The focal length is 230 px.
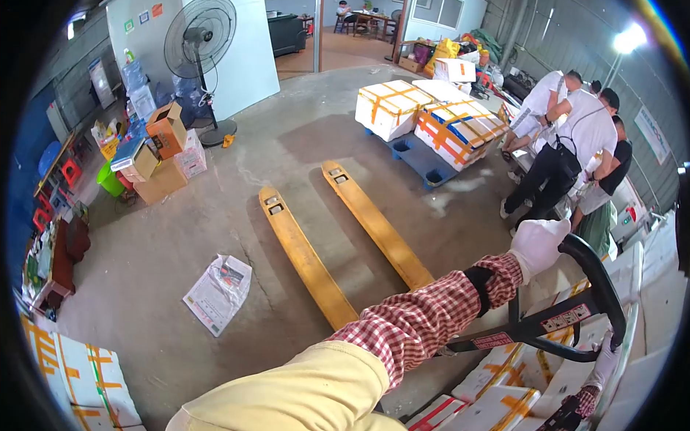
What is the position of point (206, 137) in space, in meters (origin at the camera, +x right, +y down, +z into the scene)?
(-1.445, -0.814, 1.931)

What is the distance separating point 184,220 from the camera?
1.43m

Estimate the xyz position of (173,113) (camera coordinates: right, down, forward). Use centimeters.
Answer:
(-136.1, -81.4, 126.4)

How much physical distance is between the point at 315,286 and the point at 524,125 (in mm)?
2561

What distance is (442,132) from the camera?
1.73 meters

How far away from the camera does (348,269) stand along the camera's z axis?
4.723ft

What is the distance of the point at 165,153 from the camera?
1.36m

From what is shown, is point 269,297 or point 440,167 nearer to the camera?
point 269,297

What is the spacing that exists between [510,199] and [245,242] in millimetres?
2308

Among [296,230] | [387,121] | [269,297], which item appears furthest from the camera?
[387,121]

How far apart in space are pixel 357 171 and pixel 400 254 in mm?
830

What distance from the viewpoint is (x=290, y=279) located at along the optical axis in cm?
128.5

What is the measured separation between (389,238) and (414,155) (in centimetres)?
91.3

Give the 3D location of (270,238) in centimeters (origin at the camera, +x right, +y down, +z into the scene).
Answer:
(-49.1, 15.1, 142.3)

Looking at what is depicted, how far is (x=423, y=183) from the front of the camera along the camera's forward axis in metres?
1.78

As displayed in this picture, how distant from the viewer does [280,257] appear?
1379mm

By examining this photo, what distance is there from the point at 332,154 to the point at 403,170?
0.64 metres

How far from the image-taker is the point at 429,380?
1.03 meters

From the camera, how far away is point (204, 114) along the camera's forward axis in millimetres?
2289

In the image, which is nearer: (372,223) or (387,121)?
(372,223)

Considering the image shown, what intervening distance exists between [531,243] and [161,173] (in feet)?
7.35

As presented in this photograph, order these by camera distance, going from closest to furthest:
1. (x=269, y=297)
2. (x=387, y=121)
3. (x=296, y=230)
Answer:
(x=269, y=297), (x=296, y=230), (x=387, y=121)

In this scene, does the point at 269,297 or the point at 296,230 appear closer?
the point at 269,297
